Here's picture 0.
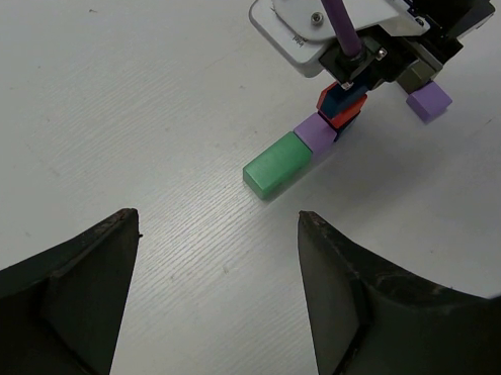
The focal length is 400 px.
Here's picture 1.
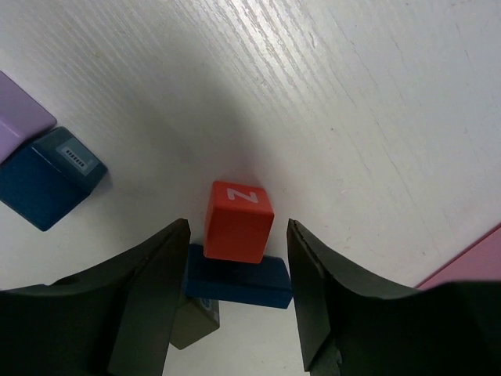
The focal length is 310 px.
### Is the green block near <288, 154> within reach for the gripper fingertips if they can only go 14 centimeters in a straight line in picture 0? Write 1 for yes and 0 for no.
0

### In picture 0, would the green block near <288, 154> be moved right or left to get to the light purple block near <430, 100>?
right

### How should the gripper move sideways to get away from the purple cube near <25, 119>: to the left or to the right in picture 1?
right

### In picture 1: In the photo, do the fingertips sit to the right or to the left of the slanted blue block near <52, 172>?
right

